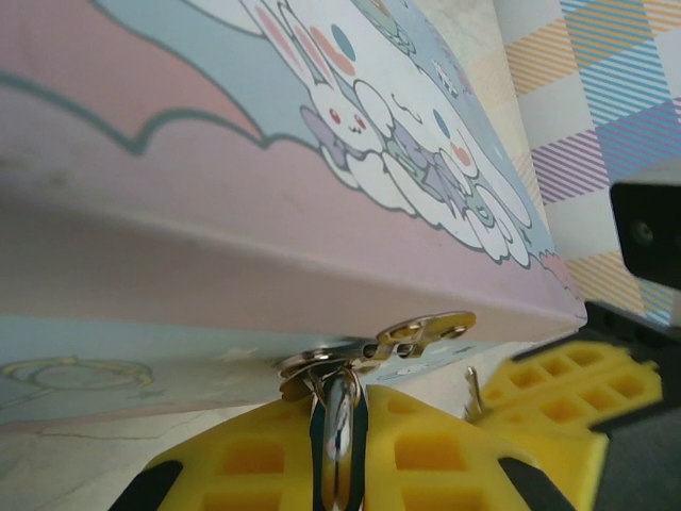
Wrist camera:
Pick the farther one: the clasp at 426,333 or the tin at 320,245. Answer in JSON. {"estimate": "clasp"}
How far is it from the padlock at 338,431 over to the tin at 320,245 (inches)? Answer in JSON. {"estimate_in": 1.3}
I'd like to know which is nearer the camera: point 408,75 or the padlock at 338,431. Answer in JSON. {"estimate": "padlock at 338,431"}
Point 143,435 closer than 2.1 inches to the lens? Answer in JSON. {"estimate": false}
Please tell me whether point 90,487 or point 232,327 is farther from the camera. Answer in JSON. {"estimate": "point 90,487"}
